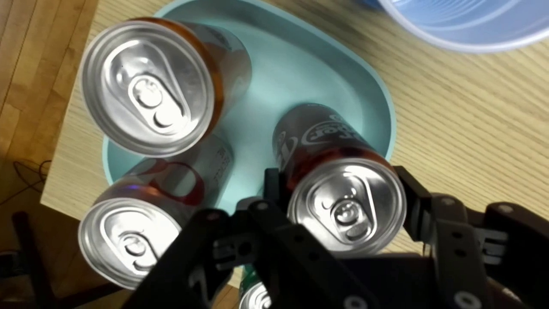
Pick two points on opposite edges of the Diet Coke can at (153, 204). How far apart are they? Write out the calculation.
Real size ≈ 11.4 cm
Opposite edges: (92, 268), (218, 138)
Size in pixels = √((218 − 92)² + (268 − 138)²) = 181 px
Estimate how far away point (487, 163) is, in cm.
24.8
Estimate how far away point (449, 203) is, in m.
0.125
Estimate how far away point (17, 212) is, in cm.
117.9
